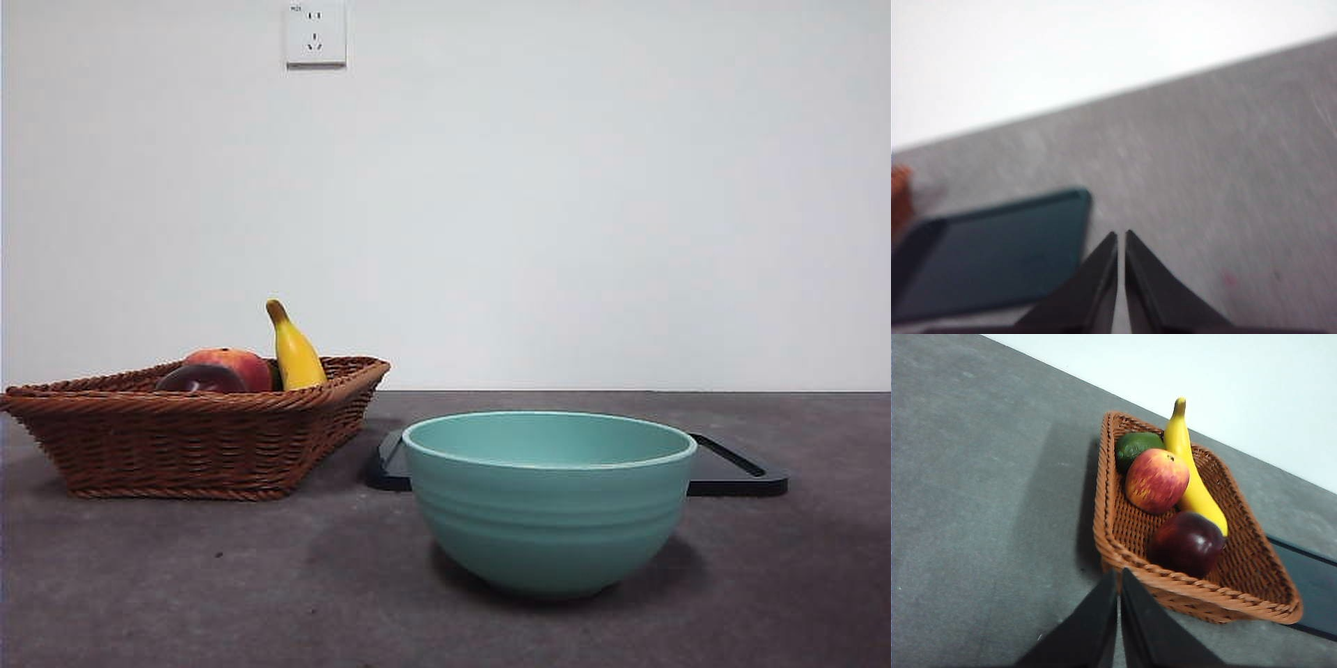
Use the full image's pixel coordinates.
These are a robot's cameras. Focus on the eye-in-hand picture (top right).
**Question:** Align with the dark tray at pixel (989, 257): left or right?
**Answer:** I'm going with left.

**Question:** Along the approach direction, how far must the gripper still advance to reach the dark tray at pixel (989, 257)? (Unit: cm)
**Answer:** 19.0 cm forward.

